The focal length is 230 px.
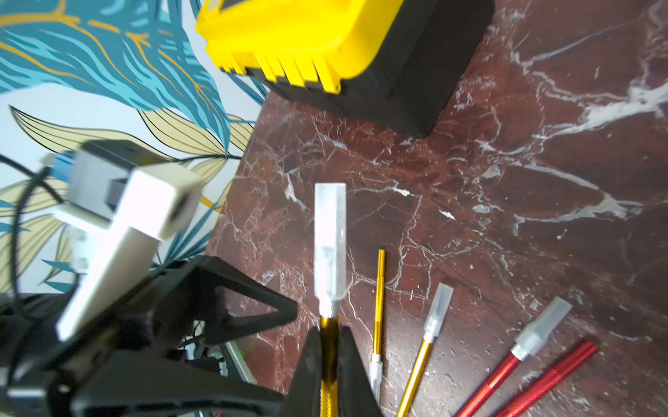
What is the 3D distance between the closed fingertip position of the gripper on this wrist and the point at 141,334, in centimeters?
10.5

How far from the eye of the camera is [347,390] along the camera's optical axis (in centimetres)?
6.4

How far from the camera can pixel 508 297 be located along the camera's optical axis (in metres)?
0.180

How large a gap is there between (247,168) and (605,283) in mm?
526

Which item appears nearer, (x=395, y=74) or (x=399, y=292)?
(x=395, y=74)

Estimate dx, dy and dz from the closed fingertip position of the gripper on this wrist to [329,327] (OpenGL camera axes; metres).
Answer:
(0.000, 0.008, 0.007)

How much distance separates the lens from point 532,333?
15.9cm

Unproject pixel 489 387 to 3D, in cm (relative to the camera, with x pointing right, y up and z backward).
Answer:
(11.6, -12.2, -16.8)

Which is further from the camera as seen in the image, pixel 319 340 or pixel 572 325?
pixel 572 325

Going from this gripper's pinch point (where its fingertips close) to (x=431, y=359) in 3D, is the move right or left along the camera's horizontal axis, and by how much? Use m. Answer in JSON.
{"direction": "right", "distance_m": 0.089}

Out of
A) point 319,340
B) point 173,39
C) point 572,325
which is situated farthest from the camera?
point 173,39

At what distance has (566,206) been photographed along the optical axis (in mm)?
171

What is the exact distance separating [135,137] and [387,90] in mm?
524

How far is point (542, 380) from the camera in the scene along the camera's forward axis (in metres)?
0.154

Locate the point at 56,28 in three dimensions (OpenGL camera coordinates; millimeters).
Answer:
(-429, 260, -369)

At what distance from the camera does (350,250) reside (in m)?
0.285

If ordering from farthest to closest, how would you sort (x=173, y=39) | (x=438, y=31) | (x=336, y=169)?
(x=173, y=39) > (x=336, y=169) > (x=438, y=31)

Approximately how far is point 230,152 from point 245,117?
0.091 m

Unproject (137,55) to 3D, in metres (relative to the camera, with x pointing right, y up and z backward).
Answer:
(-0.355, 0.261, -0.437)

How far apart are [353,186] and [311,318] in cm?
16.5

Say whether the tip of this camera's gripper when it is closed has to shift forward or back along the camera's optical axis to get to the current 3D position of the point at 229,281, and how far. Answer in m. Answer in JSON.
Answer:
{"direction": "forward", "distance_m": 0.079}

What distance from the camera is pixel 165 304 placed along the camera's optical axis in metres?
0.137

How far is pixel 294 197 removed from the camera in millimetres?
381

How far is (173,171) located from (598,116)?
28.4 centimetres

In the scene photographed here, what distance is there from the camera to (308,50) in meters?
0.161

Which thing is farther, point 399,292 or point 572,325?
point 399,292

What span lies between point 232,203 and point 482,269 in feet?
1.562
